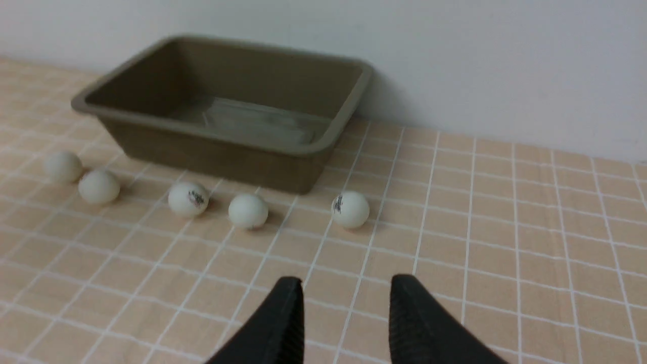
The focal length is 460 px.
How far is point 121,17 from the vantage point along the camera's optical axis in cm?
68.3

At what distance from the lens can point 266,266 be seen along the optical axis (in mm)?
447

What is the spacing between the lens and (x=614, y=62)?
1.692 ft

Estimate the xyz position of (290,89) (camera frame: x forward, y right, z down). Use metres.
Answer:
(0.642, -0.060, -0.142)

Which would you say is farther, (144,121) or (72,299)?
(144,121)

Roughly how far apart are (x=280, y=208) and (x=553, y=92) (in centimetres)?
35.7

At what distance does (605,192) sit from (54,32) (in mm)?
834

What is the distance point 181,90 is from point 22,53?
348mm

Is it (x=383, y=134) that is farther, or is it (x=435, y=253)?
(x=383, y=134)

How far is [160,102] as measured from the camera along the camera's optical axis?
2.095ft

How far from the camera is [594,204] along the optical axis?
1.721 ft

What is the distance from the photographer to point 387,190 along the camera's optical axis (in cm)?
53.8

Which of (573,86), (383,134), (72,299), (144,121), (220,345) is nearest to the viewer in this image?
(220,345)

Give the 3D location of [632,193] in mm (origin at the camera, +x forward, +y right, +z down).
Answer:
(540, 351, 4)

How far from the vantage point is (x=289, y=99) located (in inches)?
25.71

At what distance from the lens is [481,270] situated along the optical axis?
0.447 metres

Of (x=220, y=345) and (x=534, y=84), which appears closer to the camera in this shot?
(x=220, y=345)

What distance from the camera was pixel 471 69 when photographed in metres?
0.572

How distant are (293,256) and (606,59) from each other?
411mm

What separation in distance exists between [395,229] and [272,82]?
0.291m

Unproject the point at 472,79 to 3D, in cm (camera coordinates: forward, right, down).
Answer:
(57.9, 17.6, -14.0)

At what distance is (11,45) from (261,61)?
1.595ft

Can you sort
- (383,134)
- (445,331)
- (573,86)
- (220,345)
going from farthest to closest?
(383,134) → (573,86) → (220,345) → (445,331)
